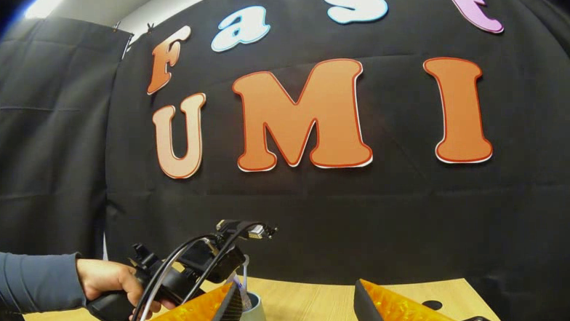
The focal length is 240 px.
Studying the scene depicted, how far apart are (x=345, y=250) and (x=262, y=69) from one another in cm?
62.5

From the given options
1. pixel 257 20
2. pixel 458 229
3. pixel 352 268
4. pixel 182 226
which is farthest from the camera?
pixel 182 226

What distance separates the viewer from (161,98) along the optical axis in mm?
833

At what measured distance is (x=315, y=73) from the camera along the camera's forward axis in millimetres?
566

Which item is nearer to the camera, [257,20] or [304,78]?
[304,78]

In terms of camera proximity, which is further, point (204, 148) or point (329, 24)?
point (204, 148)

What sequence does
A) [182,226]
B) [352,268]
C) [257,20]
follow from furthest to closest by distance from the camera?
[182,226] → [257,20] → [352,268]

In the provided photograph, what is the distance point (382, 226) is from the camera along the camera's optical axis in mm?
514

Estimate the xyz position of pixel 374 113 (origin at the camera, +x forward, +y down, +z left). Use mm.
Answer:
(508, -131, -209)

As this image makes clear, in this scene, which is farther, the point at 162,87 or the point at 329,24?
the point at 162,87

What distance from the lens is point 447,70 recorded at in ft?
1.397

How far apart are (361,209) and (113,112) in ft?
3.857

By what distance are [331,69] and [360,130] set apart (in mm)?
198

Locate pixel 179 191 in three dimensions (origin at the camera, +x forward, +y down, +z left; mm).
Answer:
(771, 119, 385)

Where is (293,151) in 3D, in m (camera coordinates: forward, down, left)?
(0.592, -0.026, -0.021)

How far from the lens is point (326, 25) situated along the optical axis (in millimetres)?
563

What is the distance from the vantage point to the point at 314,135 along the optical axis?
0.567 metres

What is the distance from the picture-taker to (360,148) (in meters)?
0.522

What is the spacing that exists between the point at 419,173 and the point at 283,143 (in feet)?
1.153

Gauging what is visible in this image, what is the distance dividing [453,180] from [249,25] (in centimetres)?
82.4

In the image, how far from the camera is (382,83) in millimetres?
499

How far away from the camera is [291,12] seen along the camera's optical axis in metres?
0.613

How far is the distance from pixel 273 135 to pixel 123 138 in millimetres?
746
